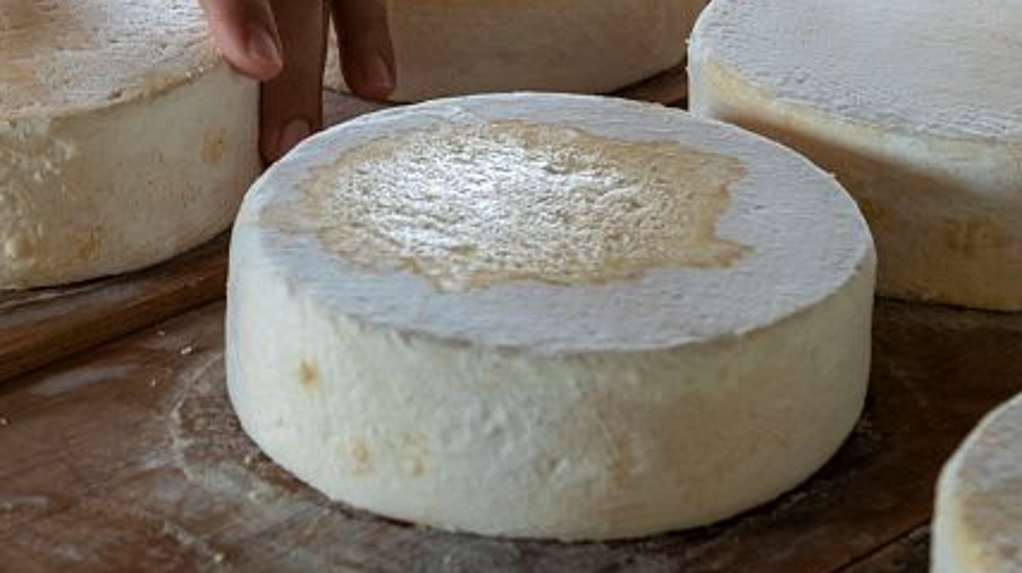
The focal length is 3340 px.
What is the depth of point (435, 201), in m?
0.928
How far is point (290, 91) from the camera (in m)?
1.047
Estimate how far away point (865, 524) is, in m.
0.884
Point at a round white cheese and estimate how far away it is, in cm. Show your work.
Location: (548, 316)
Endpoints: (228, 306), (867, 325)
Apparent span = √((867 - 228)² + (325 - 306)²) = 639 px
Actual span ≈ 17.0 cm
Distance = focal length · actual span / apparent span = 3340 · 17.0 / 639 = 88.9 cm
